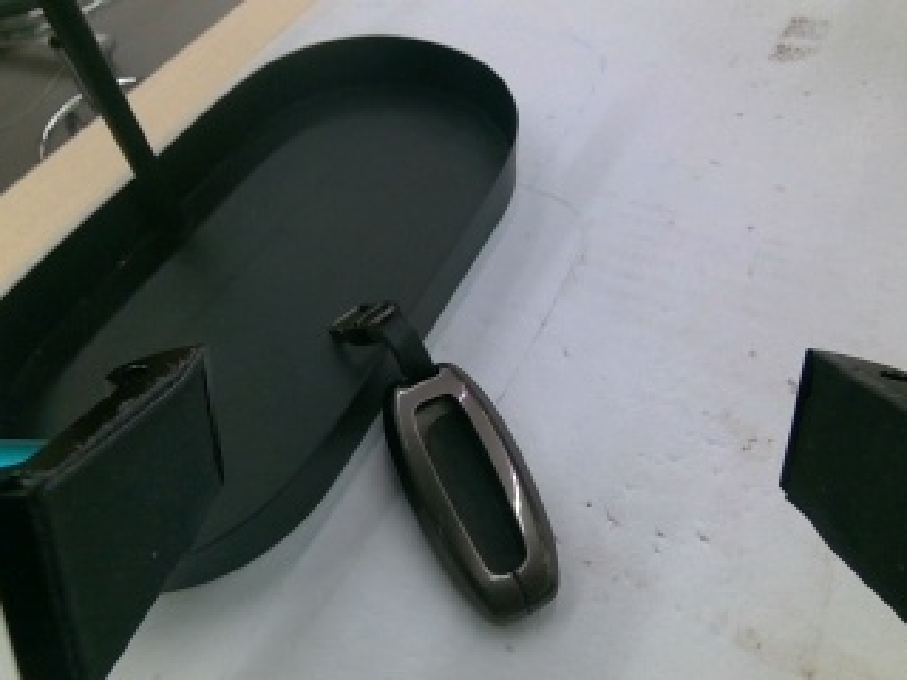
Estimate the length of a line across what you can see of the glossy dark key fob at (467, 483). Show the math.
Physical span: about 11.9 cm
Edge pixels: (378, 303), (531, 610)
Span in pixels = sqrt((531 - 378)^2 + (610 - 303)^2) = 343 px
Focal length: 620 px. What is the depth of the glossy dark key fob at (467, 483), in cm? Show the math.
Depth = focal length * physical span / span in pixels = 620 * 11.9 / 343 = 21.5 cm
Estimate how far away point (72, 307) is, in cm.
27.4
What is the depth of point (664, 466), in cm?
22.3
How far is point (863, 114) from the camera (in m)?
0.318
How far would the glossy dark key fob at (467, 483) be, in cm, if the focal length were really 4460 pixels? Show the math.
Depth = focal length * physical span / span in pixels = 4460 * 11.9 / 343 = 154.7 cm
